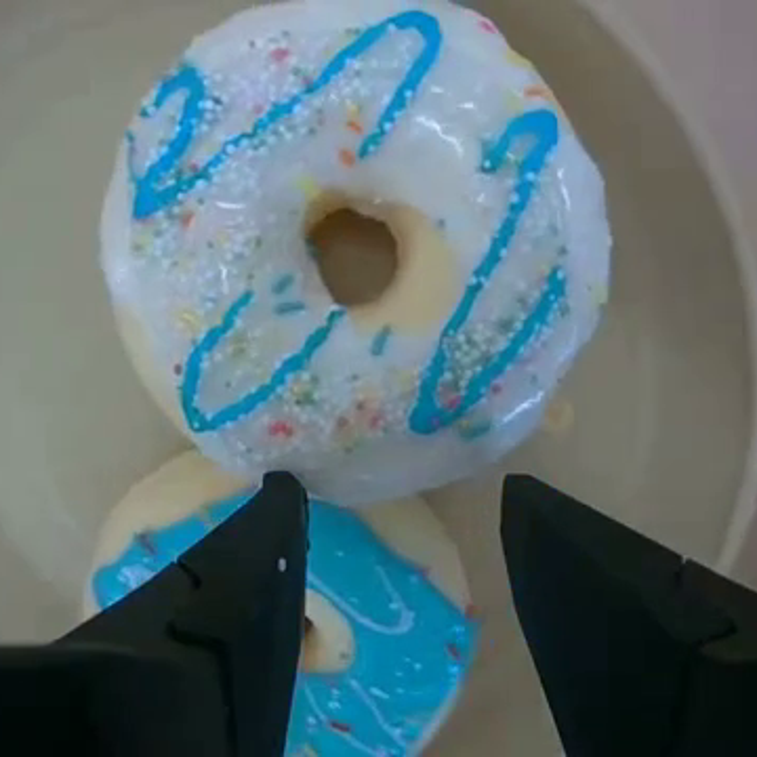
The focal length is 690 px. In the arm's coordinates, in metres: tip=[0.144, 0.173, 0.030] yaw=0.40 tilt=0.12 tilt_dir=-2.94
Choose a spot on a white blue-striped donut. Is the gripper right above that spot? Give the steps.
White blue-striped donut: pixel (369, 101)
Where the gripper would land: (407, 497)
Offset right in the picture ≈ -0.006 m
Offset up in the picture ≈ 0.059 m
Picture right, in the arm's axes = (cos(yaw), sin(yaw)) = (cos(0.40), sin(0.40)) = (0.921, 0.389)
Picture up, in the arm's axes = (-sin(yaw), cos(yaw)) = (-0.389, 0.921)
Move = offset right × picture right + offset up × picture up = -0.006 × (0.921, 0.389) + 0.059 × (-0.389, 0.921) = (-0.028, 0.052) m
Goal = tip + move = (0.144, 0.173) + (-0.028, 0.052) = (0.116, 0.225) m
Length of the move = √((-0.028)² + 0.052²) = 0.059 m
Lined up (within 0.02 m)? 0.059 ≥ 0.02, so no
